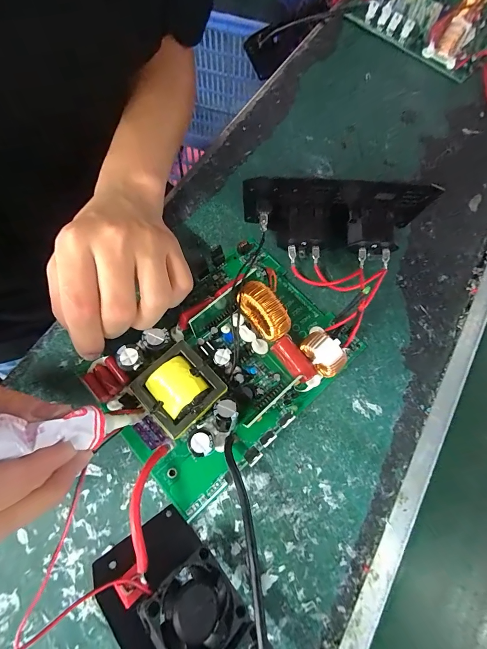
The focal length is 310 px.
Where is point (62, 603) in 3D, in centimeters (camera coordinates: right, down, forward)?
(-10.5, 16.1, 17.7)

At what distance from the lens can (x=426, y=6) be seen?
0.327 meters

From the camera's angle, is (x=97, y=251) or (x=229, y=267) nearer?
(x=97, y=251)

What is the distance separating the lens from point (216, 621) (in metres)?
0.154

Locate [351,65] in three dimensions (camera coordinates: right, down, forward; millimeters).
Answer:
(121, -292, 345)

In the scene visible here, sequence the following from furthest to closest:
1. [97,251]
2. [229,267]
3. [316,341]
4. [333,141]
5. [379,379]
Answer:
[333,141], [229,267], [379,379], [316,341], [97,251]

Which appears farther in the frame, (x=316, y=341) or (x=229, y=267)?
(x=229, y=267)

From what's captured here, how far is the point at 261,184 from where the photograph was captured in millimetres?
221

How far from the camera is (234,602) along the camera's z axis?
160 millimetres

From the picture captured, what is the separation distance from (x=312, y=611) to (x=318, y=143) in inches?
14.49

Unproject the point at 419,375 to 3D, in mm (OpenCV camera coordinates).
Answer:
(131, 38, 227)

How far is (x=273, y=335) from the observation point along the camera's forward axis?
8.02 inches

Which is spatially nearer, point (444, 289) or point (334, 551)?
point (334, 551)

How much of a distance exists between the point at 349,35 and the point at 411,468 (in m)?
0.461

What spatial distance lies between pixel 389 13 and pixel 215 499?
0.514 m

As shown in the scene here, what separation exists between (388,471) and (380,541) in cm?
4.2

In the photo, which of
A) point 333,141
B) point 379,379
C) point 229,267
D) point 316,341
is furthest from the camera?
point 333,141

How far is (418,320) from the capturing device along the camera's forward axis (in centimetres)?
24.2

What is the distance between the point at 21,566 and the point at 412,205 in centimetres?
35.2

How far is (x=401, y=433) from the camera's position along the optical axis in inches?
8.43

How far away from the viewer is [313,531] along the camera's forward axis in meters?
0.193

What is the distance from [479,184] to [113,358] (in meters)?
0.357

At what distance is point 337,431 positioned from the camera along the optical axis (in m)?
0.213
